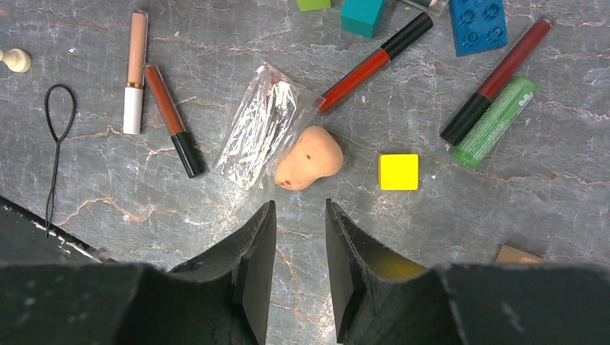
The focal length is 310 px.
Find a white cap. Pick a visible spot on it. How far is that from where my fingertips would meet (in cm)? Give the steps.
Where the fingertips would meet: at (300, 208), depth ≈ 15.0 cm
White cap: at (132, 113), depth ≈ 26.5 cm
Forward = object depth − fingertip depth = 26.5 − 15.0 = 11.5 cm
Right of the fingertips ≈ -14.5 cm
Down from the fingertips ≈ -6.9 cm
Total distance = √(forward² + right² + down²) = √(11.5² + (-14.5)² + (-6.9)²) = 19.8 cm
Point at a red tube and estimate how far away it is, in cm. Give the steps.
Location: (378, 59)
Edges: (321, 106), (386, 53)
Apparent span = √((386 − 321)² + (106 − 53)²) = 84 px
True span ≈ 6.1 cm
Depth = focal length × true span ÷ apparent span = 310 × 6.1 ÷ 84 = 22.5 cm
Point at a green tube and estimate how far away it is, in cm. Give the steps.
Location: (475, 146)
Edges: (462, 163), (529, 79)
Apparent span = √((529 − 462)² + (163 − 79)²) = 107 px
True span ≈ 7.0 cm
Depth = focal length × true span ÷ apparent span = 310 × 7.0 ÷ 107 = 20.3 cm
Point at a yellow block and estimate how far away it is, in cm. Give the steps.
Location: (399, 165)
Edges: (379, 172), (418, 172)
Apparent span = 418 − 379 = 39 px
True span ≈ 2.6 cm
Depth = focal length × true span ÷ apparent span = 310 × 2.6 ÷ 39 = 20.7 cm
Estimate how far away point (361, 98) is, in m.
0.242
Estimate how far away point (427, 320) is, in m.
0.040
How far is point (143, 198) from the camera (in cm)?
27.9
